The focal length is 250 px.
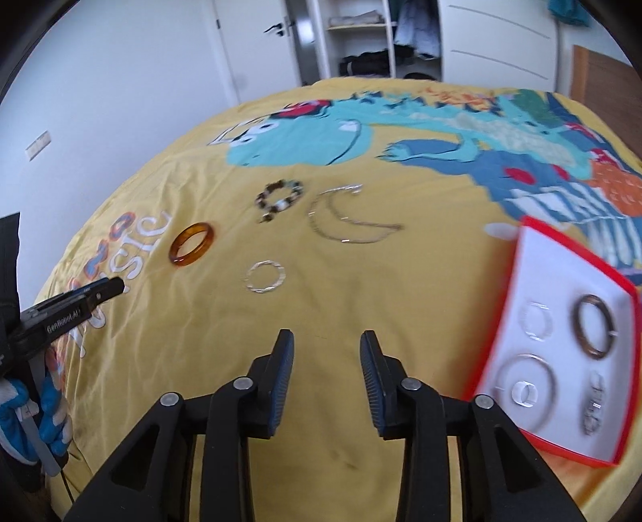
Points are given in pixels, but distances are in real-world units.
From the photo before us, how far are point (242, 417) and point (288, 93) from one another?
115.2cm

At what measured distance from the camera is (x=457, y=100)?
570mm

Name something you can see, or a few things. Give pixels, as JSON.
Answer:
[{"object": "dark brown bangle", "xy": [594, 327]}]

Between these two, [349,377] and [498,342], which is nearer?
[498,342]

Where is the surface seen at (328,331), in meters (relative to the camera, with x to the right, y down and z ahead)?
(0.002, 0.047, 0.201)

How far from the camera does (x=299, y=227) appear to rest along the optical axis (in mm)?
282

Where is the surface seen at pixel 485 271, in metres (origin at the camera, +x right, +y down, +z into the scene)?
(0.153, -0.003, 0.204)

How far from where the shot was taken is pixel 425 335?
182 millimetres

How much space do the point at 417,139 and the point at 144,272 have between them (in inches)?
19.82

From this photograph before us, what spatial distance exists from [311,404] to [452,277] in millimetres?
164

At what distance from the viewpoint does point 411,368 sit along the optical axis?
16.8 centimetres

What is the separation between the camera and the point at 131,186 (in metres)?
0.56

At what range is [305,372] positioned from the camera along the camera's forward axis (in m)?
0.18

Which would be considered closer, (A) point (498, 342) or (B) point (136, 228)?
(A) point (498, 342)

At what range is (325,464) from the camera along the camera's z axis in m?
0.13

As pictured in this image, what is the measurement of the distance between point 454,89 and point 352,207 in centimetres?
88.4

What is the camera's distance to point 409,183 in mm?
301

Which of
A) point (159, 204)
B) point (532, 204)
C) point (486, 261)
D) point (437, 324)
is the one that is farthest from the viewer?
point (159, 204)
